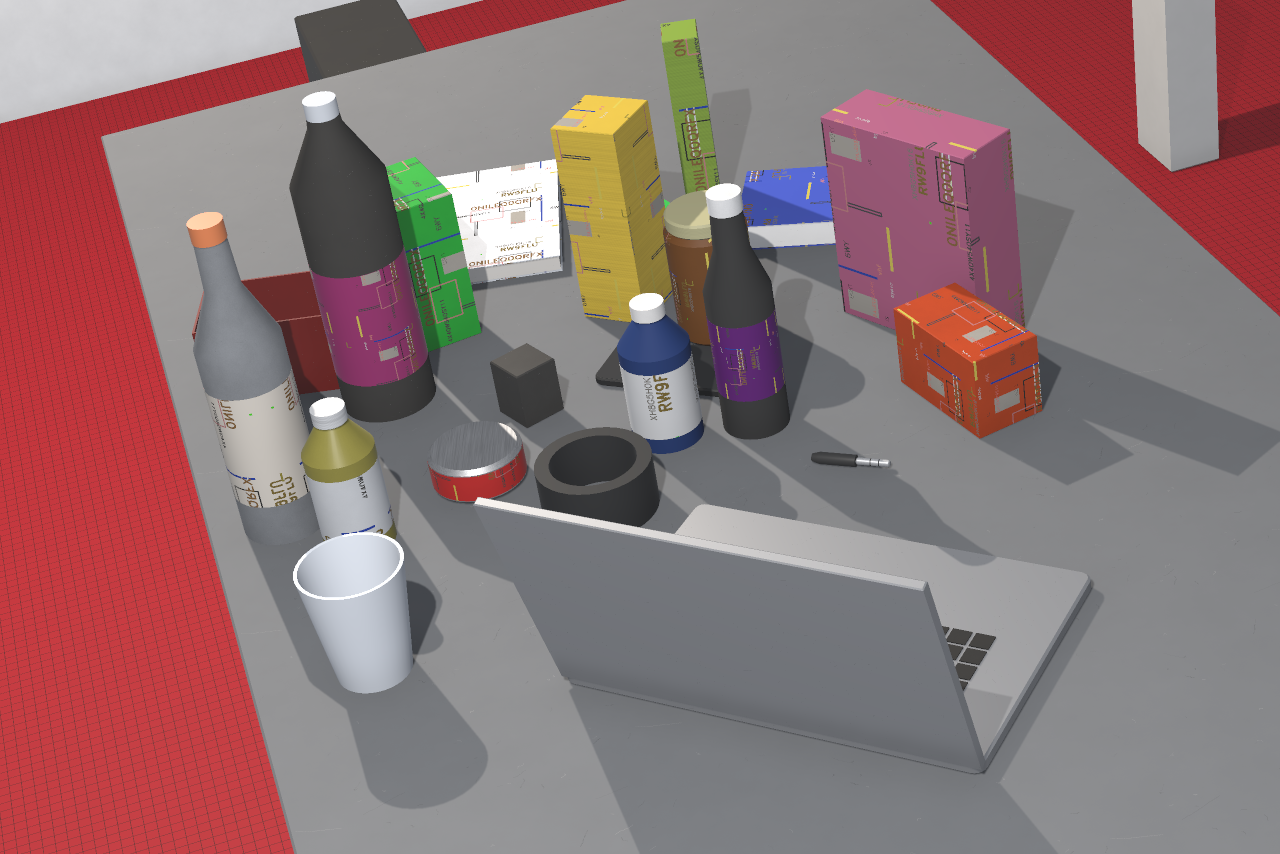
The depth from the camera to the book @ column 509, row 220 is 2.58 meters.
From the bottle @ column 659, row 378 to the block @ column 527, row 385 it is 0.15 meters.
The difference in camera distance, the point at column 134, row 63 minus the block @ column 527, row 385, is 3.17 meters.
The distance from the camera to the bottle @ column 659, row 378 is 2.16 meters.
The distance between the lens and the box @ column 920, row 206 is 2.22 meters.
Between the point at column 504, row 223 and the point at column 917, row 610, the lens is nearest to the point at column 917, row 610.
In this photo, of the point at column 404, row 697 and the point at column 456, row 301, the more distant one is the point at column 456, row 301.
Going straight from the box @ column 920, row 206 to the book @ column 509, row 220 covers 0.53 meters.
